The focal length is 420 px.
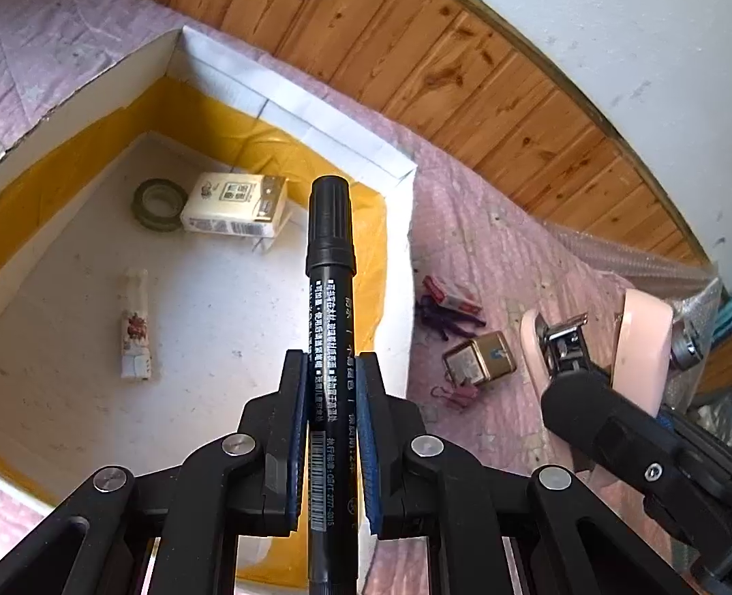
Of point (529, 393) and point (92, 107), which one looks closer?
point (92, 107)

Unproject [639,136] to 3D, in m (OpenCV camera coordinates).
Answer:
(0.478, -0.256, 0.572)

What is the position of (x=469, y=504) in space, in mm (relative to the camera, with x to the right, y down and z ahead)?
(19, 37, 68)

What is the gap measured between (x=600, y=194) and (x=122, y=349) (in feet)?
2.513

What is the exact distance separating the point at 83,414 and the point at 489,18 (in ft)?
2.018

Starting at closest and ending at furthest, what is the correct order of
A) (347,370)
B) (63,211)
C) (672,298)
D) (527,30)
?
1. (347,370)
2. (63,211)
3. (527,30)
4. (672,298)

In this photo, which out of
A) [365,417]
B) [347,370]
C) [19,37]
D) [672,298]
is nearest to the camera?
[365,417]

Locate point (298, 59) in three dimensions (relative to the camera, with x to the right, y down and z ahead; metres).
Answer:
(-0.091, -0.338, 0.525)

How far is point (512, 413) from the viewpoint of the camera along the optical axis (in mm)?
436

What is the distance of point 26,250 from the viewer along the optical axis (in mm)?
202

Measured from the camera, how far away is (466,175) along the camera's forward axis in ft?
2.102

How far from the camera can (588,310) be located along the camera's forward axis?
68.3cm

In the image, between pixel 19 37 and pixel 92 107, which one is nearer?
pixel 92 107

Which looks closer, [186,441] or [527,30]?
[186,441]

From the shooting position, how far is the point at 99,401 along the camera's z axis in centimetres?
21.8

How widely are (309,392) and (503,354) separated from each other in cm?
32.3

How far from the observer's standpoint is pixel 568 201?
2.279ft

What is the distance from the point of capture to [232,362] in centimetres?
28.8

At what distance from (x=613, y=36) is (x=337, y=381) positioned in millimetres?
636

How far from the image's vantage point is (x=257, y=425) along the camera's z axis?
3.58 inches

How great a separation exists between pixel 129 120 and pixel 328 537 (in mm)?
312

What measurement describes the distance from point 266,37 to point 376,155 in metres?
0.340

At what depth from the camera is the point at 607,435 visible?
0.095 m
